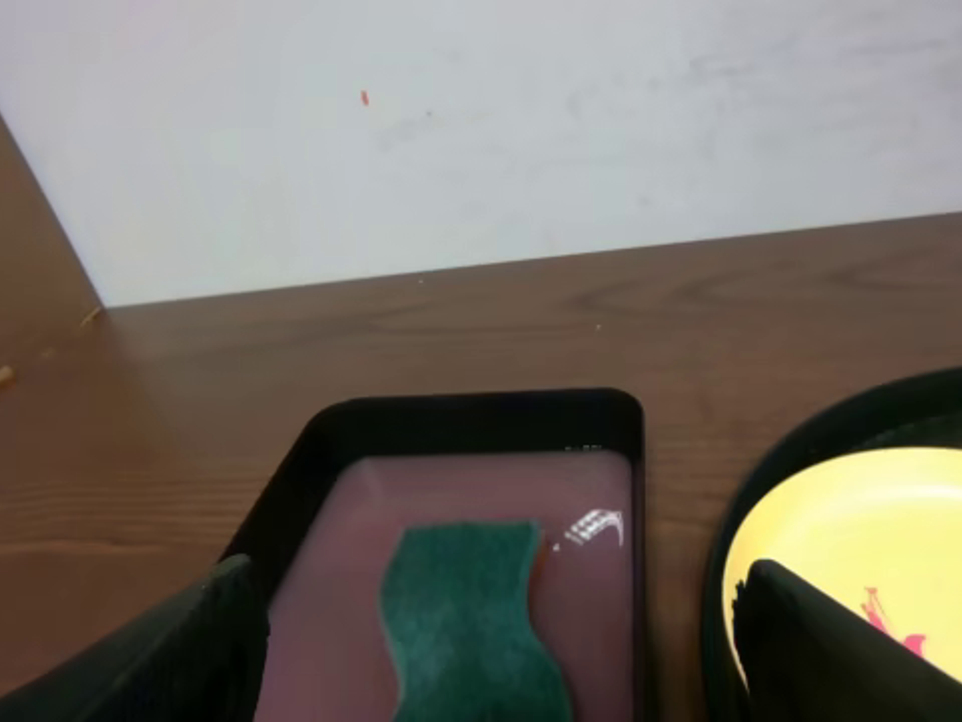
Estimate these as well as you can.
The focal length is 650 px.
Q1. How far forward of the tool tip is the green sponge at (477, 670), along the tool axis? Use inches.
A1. 3.6 inches.

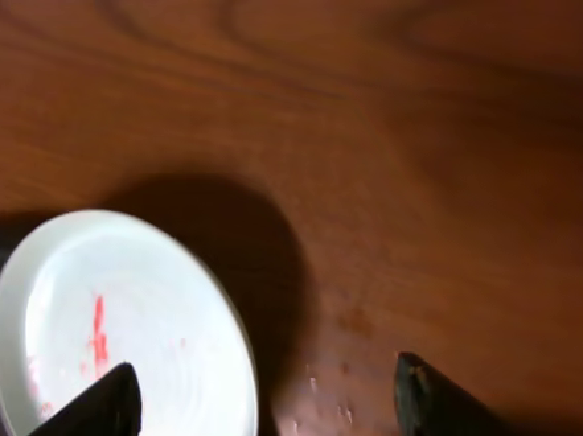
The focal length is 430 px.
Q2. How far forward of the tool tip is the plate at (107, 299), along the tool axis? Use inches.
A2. 5.9 inches.

